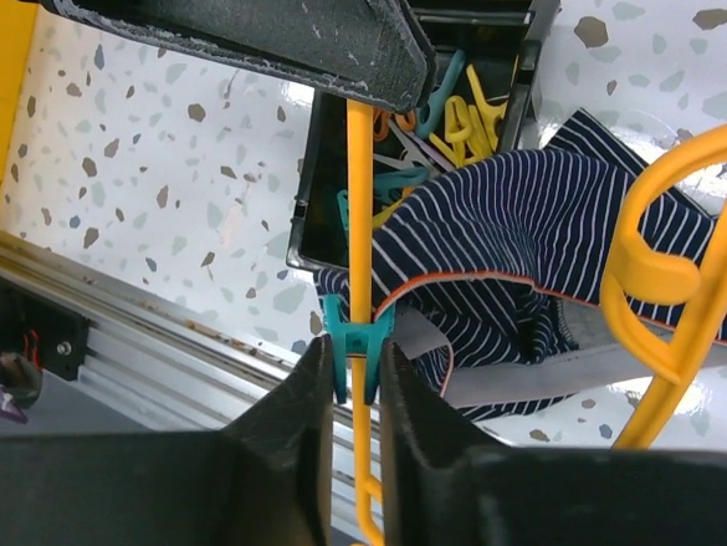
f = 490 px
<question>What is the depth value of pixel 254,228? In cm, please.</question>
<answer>~40.3 cm</answer>
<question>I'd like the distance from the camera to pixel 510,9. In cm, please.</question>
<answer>~28.2 cm</answer>
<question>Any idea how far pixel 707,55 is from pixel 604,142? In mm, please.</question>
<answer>~72 mm</answer>
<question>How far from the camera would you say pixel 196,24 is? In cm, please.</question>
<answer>~11.3 cm</answer>
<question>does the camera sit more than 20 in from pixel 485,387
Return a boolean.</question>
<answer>false</answer>
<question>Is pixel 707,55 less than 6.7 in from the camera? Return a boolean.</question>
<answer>false</answer>
